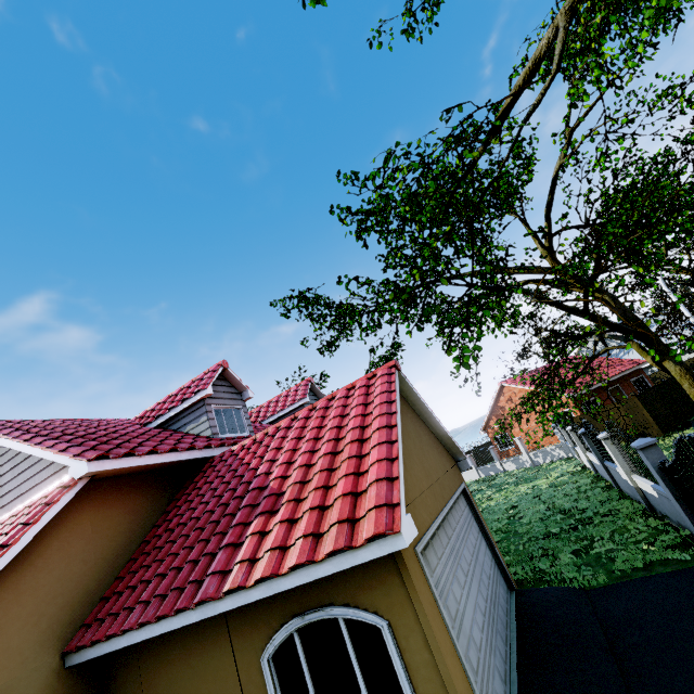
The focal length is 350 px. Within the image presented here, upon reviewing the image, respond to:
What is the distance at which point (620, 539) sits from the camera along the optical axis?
966 centimetres

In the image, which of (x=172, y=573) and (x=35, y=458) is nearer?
(x=172, y=573)

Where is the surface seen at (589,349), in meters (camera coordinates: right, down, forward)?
(31.54, 0.35, 45.16)

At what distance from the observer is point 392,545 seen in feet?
12.5

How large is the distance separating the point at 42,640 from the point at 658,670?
30.9 ft

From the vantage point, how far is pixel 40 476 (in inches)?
307

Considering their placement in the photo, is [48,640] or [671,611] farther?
[671,611]

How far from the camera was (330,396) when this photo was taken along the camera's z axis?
8.20 m

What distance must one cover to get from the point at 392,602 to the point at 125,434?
9015 millimetres

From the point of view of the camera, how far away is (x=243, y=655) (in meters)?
4.88

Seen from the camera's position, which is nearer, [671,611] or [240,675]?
[240,675]

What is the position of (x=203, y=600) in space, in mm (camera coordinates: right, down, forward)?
(-1913, 3372, 4621)

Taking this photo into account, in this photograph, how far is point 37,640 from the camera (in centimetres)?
550

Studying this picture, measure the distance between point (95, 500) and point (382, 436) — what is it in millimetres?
6246

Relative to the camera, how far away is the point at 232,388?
41.3 ft

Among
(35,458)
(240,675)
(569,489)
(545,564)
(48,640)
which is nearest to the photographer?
(240,675)

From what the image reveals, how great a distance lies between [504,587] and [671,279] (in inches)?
951

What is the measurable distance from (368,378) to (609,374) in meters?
28.8

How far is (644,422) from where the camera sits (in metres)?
19.6

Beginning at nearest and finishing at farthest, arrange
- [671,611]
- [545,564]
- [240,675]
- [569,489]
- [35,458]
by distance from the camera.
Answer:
[240,675] < [671,611] < [35,458] < [545,564] < [569,489]

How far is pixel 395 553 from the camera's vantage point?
4254mm

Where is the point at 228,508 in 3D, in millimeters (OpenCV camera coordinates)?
(-2201, 2986, 6434)

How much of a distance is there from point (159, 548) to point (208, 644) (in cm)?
232
